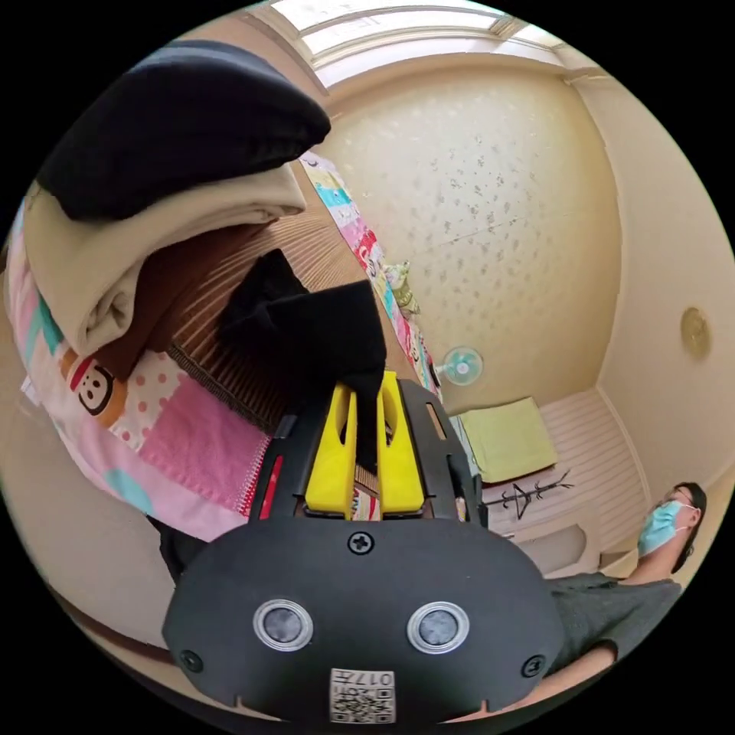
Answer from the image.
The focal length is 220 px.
Please report how much more distance separates the camera from point <410, 315> than from point <208, 209>. Use a full sentence.
Subtracting the depth of point <208, 209> from that of point <410, 315> gives 1.67 metres.
Please report how much more distance separates the camera from point <315, 287> than from point <240, 417>. Use a full sentence.
Subtracting the depth of point <240, 417> from that of point <315, 287> gives 0.29 metres.
Please report how much more distance separates the camera from point <481, 208> than from point <303, 230>. Use a full sentence.
Subtracting the depth of point <303, 230> from that of point <481, 208> gives 0.78 metres.
Quick one: depth of point <539, 419>? Use a full sentence.
Looking through the camera, point <539, 419> is about 2.47 metres away.
